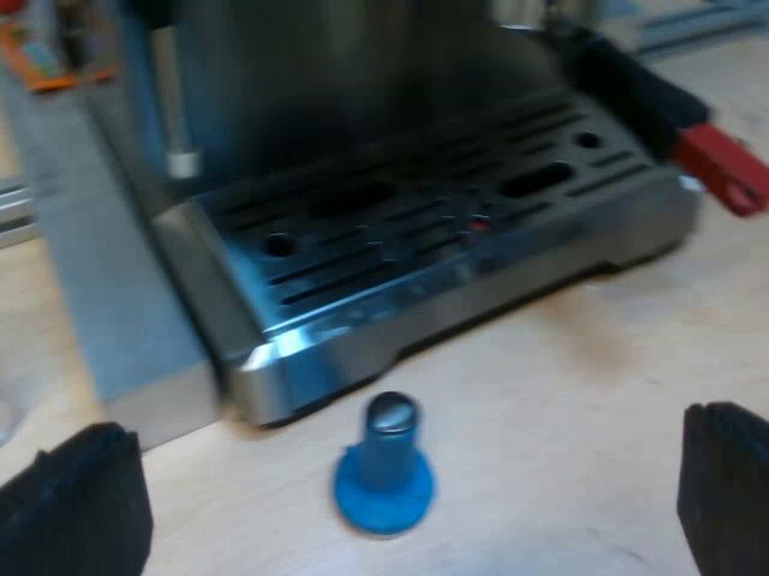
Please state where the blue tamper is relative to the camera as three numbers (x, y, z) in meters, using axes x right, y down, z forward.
(-0.005, 0.079, 0.332)

